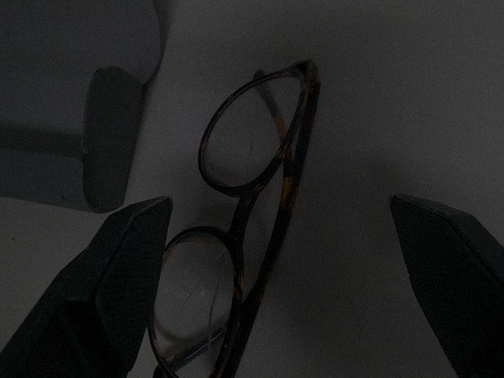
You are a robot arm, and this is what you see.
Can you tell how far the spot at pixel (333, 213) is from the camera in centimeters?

About 12 cm.

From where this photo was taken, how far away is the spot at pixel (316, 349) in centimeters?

About 11 cm.

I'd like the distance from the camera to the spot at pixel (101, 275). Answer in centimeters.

About 6 cm.

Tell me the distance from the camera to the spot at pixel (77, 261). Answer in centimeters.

About 6 cm.

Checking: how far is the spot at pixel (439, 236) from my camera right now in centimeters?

About 7 cm.

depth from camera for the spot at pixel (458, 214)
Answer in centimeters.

About 7 cm.

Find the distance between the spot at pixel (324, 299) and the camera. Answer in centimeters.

About 11 cm.

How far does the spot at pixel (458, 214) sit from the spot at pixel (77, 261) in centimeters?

About 9 cm.

